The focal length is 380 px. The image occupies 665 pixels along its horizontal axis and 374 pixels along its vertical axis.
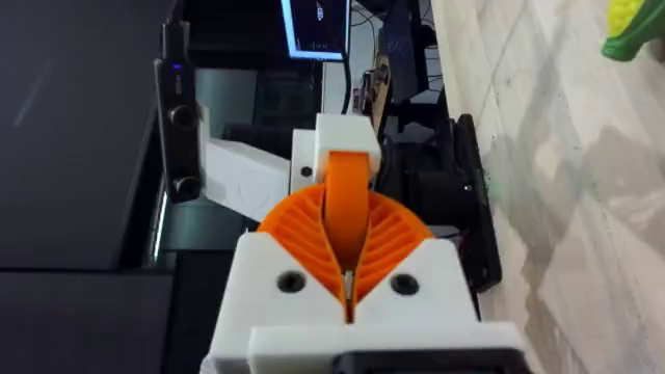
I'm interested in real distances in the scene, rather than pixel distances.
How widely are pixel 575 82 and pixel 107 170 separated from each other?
2954 millimetres

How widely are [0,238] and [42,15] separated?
6.013ft

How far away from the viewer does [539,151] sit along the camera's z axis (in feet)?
1.00

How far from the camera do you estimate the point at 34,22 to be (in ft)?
9.90

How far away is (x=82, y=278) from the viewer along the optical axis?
7.204ft

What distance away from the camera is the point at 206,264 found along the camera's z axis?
5.932 feet

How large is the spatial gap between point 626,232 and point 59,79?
3.58 metres

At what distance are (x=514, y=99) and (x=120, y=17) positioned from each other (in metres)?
3.60

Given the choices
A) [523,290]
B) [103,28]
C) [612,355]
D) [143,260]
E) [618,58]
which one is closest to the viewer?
[618,58]

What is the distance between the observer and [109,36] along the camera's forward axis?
9.960 feet

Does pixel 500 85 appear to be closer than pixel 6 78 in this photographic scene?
Yes

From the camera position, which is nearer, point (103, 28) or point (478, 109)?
point (478, 109)

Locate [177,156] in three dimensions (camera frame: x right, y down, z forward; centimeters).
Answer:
(-13.5, -2.1, 32.0)

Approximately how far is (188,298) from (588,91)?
71.34 inches

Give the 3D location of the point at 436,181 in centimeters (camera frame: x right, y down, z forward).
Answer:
(10.7, 0.0, 40.8)

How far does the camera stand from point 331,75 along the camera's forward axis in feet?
10.56

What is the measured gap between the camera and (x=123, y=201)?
2546 mm

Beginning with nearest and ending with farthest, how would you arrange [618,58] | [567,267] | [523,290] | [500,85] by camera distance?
1. [618,58]
2. [567,267]
3. [523,290]
4. [500,85]

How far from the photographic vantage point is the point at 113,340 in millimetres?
2046

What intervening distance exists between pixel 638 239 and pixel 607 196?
1.28 inches

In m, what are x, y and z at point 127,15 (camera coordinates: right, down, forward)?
(-1.720, -1.369, 3.112)

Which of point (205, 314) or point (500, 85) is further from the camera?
point (205, 314)

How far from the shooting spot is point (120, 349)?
202.5 centimetres
